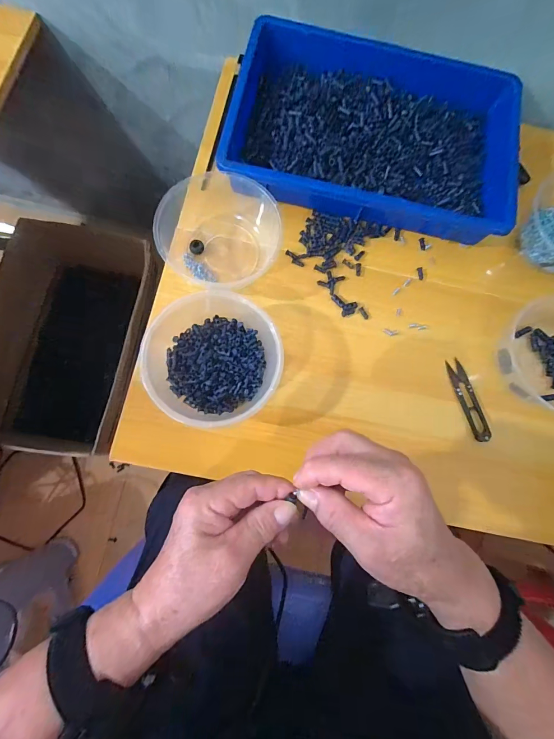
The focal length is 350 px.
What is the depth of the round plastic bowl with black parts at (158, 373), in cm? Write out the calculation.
Opposite edges: (138, 361), (283, 361)
Actual span ≈ 16.3 cm
Span in the image = 283 − 138 = 145 px
Distance = focal length × actual span ÷ span in the image = 350 × 16.3 ÷ 145 = 39.3 cm
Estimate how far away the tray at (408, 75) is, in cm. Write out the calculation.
Opposite edges: (230, 102), (518, 171)
Actual span ≈ 39.1 cm
Span in the image = √((518 − 230)² + (171 − 102)²) = 296 px
Distance = focal length × actual span ÷ span in the image = 350 × 39.1 ÷ 296 = 46.2 cm
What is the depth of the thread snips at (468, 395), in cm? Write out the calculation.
Opposite edges: (447, 361), (483, 442)
Actual span ≈ 10.8 cm
Span in the image = √((483 − 447)² + (442 − 361)²) = 89 px
Distance = focal length × actual span ÷ span in the image = 350 × 10.8 ÷ 89 = 42.5 cm
